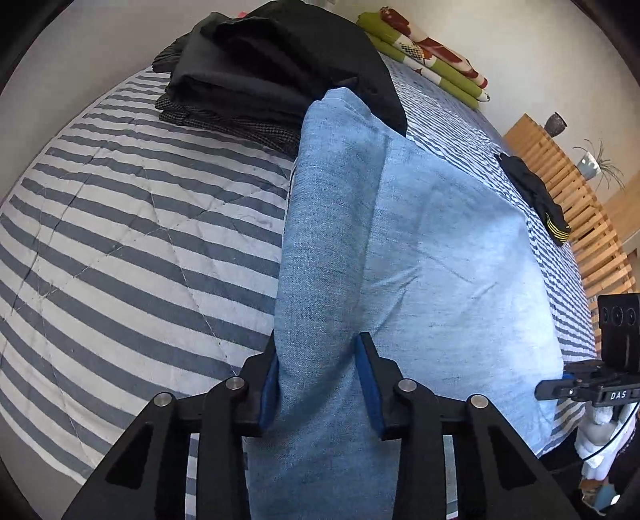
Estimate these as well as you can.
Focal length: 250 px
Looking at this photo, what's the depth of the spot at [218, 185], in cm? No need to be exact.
Somewhere near 15 cm.

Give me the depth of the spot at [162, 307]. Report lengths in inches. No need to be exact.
About 4 in.

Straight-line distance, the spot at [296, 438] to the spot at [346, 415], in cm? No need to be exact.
The distance is about 3 cm.

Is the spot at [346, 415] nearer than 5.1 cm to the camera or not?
no

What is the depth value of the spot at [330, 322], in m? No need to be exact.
The depth is 0.11 m.

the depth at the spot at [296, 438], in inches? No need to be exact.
Its depth is about 4 in.

